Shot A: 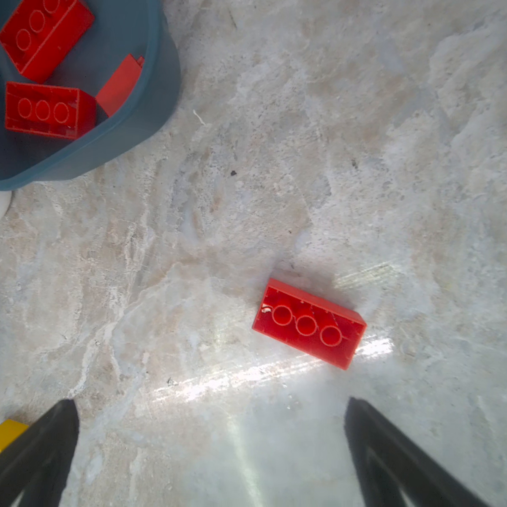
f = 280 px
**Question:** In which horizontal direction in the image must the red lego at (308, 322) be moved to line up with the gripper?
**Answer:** Left.

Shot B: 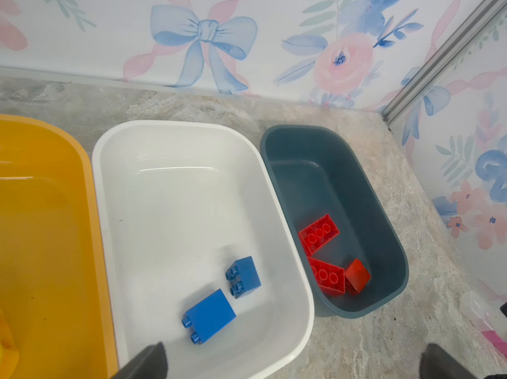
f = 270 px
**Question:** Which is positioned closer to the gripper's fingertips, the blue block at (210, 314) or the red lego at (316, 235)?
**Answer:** The blue block.

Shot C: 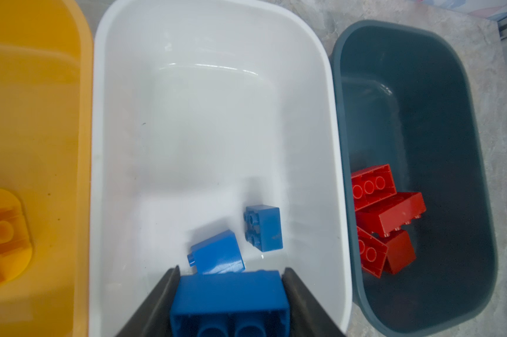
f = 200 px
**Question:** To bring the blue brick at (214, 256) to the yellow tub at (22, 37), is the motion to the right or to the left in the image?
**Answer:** Left.

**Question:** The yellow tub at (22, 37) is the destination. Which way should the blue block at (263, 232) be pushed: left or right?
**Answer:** Left.

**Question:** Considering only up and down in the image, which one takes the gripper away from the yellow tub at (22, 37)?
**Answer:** Down.

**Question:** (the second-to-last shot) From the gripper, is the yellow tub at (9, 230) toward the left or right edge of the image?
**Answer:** Left.

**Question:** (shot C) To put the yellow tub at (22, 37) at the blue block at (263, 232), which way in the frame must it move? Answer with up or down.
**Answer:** Down.

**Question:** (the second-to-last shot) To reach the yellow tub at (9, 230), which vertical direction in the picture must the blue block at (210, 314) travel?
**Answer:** Up.

